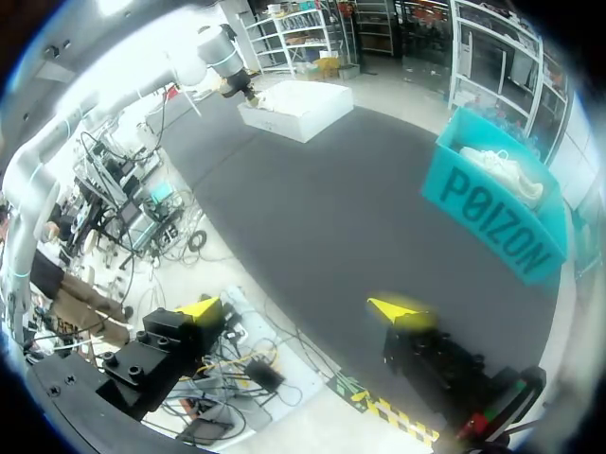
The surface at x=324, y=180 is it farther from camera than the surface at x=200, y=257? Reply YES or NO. NO
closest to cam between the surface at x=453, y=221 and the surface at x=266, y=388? surface at x=453, y=221
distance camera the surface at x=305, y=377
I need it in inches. 31.2
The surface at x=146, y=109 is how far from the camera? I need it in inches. 101.2
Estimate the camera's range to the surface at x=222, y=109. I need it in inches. 40.1
